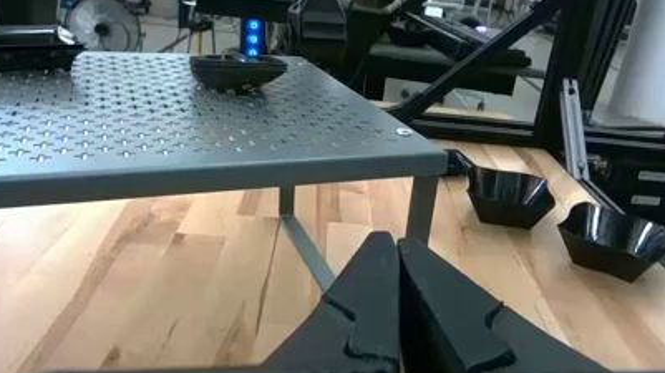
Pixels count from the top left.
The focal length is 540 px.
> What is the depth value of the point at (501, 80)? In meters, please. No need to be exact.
0.84
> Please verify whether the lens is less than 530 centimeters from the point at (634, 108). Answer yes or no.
Yes.
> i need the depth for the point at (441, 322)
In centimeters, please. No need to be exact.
7
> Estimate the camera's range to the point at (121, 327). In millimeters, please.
362
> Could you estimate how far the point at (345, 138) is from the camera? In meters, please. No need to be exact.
0.27
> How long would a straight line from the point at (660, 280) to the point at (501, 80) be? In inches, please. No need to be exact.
18
